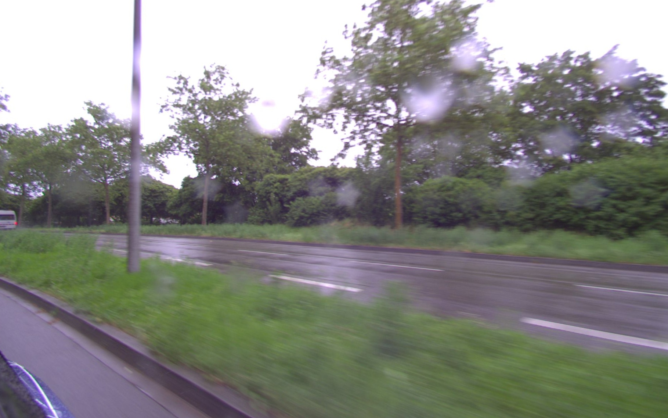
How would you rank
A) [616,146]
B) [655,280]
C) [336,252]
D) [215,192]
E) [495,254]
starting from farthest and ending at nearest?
1. [215,192]
2. [616,146]
3. [336,252]
4. [495,254]
5. [655,280]

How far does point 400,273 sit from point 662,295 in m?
7.77

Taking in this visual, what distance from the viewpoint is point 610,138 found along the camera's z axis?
2319 centimetres

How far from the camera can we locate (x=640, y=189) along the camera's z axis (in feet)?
51.6

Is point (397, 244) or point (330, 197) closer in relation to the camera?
point (397, 244)

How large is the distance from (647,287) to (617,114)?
18698 mm

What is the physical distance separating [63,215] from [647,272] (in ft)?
220

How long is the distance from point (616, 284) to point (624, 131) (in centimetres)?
2404

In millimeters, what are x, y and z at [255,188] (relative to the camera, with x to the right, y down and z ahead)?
(-7766, -1992, 35989)

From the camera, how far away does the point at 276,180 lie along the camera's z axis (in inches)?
1361

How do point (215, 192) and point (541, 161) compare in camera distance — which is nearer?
point (541, 161)

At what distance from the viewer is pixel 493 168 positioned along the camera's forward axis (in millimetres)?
26387

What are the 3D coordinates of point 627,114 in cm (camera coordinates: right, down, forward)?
(2108, -664, 2643)

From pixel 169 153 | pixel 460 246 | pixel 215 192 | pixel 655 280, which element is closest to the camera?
pixel 655 280

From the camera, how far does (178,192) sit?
41654mm

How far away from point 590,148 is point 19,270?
2665 centimetres

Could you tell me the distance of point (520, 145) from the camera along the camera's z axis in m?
27.5

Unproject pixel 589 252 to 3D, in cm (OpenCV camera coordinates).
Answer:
(694, 114, 995)

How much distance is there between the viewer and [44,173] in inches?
1628

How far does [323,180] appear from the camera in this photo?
104 ft

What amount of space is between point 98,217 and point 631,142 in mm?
61580

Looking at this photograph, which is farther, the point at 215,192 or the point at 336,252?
the point at 215,192

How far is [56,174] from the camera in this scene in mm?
41272
